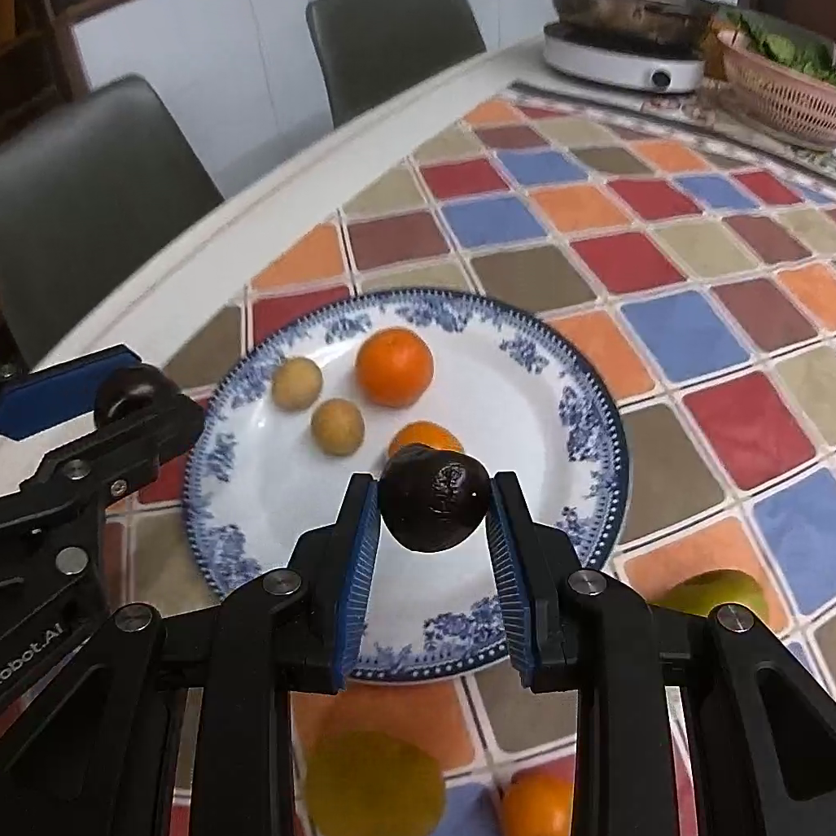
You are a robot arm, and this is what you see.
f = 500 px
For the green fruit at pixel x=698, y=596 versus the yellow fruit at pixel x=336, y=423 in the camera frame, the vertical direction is down.
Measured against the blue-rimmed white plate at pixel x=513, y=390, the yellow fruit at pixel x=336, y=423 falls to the left in the image.
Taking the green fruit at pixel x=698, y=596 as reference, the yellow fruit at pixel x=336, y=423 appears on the left side in the photo.
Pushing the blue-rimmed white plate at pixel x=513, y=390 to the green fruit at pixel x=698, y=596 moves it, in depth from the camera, closer
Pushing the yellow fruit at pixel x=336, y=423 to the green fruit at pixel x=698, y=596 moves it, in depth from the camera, closer
